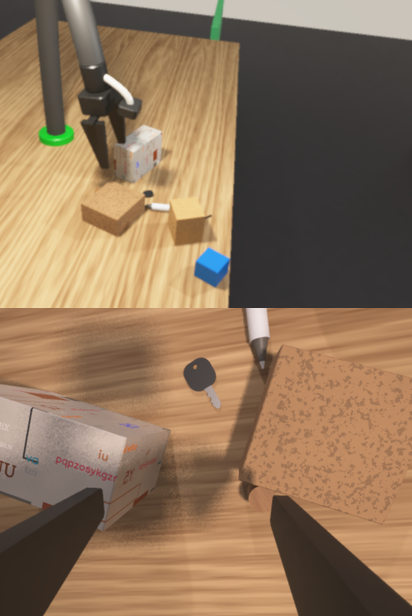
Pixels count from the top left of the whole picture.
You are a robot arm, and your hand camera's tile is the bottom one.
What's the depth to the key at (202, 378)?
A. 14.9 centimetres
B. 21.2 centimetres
B. 21.2 centimetres
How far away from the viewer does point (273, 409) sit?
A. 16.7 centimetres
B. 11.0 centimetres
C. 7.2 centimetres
A. 16.7 centimetres
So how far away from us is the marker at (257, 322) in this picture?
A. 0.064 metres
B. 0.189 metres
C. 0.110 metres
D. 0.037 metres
B. 0.189 metres
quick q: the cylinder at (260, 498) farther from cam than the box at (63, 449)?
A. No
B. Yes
B. Yes
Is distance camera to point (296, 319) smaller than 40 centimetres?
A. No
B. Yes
B. Yes
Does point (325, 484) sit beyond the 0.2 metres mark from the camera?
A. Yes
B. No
B. No
